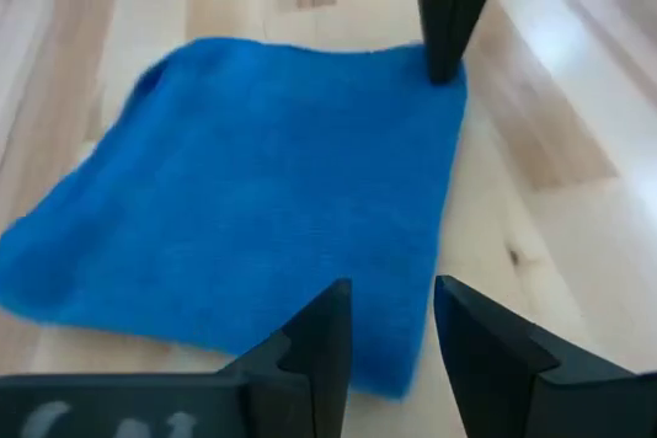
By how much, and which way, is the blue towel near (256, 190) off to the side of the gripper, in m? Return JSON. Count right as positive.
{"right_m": -0.046}

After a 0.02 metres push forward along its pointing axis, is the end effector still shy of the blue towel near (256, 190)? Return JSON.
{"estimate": true}

